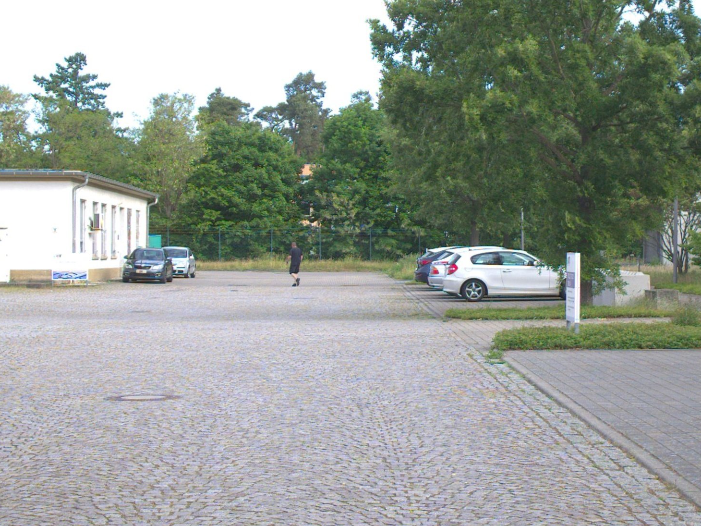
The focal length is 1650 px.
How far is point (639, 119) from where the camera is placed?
35.7 metres

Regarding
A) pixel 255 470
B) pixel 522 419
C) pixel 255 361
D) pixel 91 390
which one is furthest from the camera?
pixel 255 361

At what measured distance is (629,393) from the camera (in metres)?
16.7

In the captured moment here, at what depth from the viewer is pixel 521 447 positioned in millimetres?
12442

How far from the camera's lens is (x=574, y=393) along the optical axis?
16755mm

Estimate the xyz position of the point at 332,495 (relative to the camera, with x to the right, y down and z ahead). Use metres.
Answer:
(-0.11, 1.42, 10.08)

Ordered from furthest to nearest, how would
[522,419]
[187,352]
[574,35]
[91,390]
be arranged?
[574,35], [187,352], [91,390], [522,419]

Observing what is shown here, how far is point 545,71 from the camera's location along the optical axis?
31.3 m

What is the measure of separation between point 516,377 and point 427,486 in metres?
8.73

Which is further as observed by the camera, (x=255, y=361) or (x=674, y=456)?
(x=255, y=361)

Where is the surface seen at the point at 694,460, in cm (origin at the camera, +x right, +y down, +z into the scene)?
(241, 137, 1148)

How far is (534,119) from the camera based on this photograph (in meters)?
33.1

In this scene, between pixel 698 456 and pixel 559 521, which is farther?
pixel 698 456

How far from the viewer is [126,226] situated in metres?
71.9

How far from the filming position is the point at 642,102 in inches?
1255

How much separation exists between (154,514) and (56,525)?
57 cm

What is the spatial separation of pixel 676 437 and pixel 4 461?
203 inches

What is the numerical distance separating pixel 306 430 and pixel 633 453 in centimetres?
286

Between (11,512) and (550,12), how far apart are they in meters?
23.8

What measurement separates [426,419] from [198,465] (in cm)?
355

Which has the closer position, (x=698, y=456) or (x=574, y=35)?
(x=698, y=456)

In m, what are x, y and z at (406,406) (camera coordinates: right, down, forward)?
(0.53, 1.36, 15.71)

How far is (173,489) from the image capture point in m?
10.3
